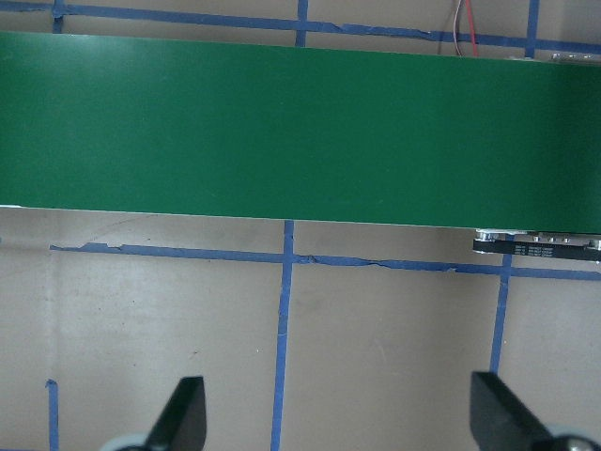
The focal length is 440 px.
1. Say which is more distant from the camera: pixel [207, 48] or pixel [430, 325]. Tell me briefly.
Pixel [430, 325] is farther.
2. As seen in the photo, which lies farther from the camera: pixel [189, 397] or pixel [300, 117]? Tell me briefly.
Pixel [300, 117] is the more distant one.
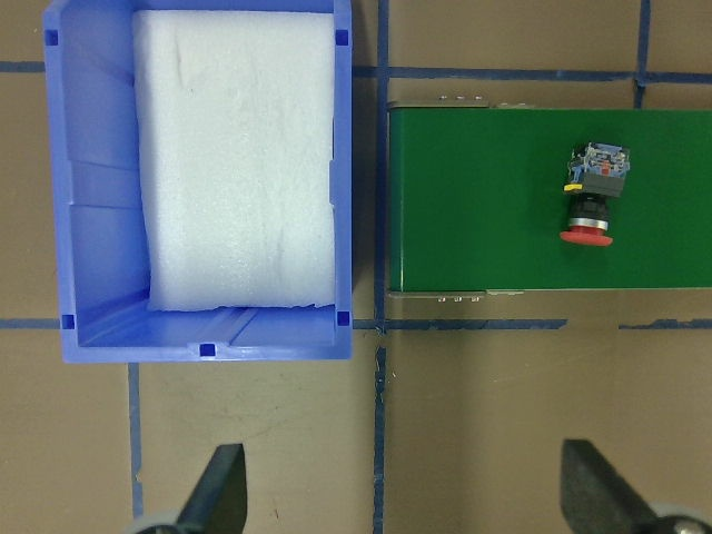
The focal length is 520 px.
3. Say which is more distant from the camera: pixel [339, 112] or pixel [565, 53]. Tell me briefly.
Pixel [565, 53] is farther.
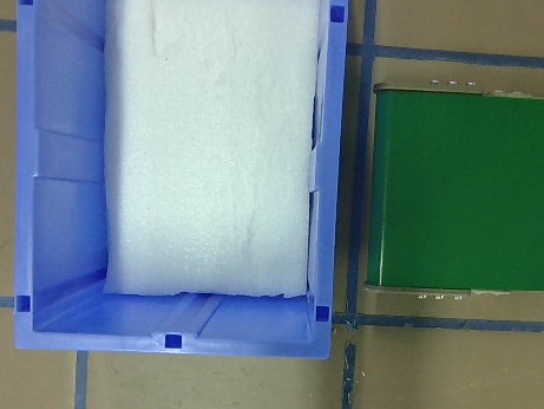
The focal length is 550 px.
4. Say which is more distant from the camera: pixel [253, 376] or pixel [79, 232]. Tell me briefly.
Pixel [253, 376] is farther.
